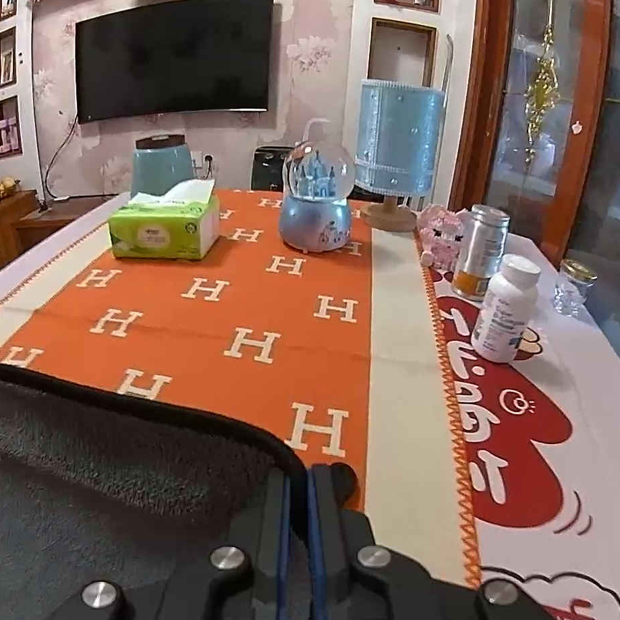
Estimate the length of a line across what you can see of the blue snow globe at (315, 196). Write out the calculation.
Actual size ≈ 8.4 cm
Opposite edges: (284, 194), (346, 199)
Apparent size = √((346 - 284)² + (199 - 194)²) = 62 px
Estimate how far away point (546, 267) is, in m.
0.611
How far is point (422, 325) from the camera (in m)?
0.423
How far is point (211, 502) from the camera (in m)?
0.141
